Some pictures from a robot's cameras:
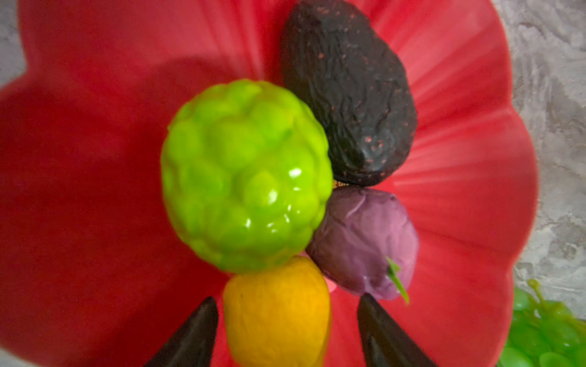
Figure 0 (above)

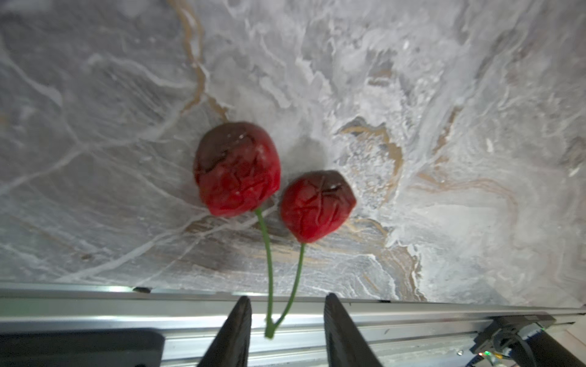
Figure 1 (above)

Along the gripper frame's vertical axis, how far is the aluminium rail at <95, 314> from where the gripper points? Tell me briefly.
A correction of 0.8cm down.
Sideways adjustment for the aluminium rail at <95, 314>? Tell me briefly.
Best guess: 9.3cm left.
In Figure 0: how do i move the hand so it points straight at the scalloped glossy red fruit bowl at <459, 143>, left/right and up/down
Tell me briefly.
11.3cm right and 5.3cm up, roughly.
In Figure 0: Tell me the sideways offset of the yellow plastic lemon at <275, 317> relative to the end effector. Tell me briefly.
Close to 0.4cm left.
